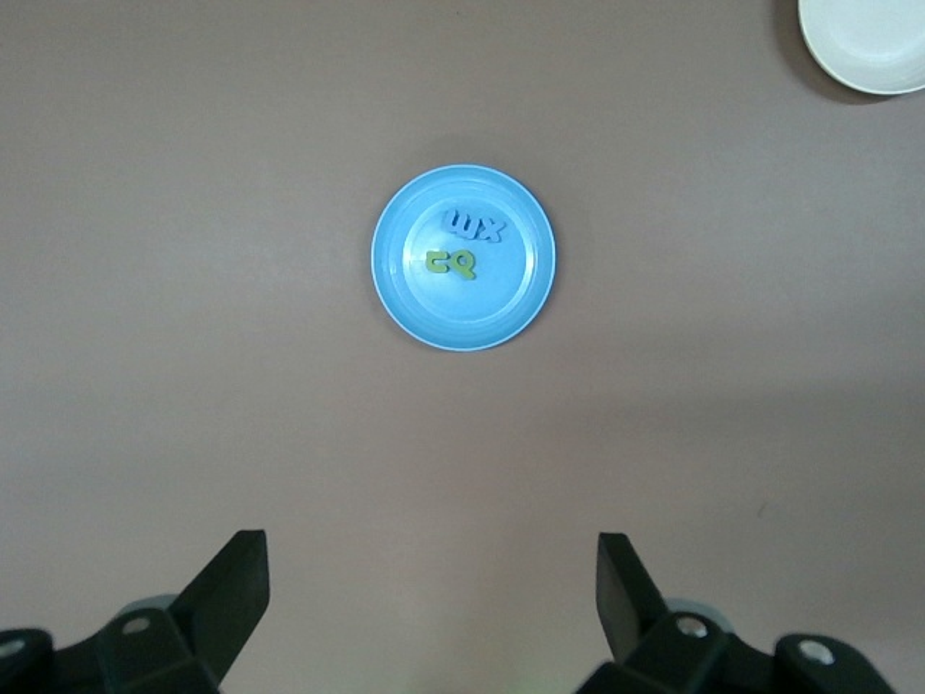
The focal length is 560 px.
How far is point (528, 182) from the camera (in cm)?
61.6
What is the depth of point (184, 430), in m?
0.663
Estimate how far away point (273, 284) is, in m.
0.639
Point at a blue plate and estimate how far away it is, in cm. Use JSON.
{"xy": [464, 246], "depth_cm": 62.1}
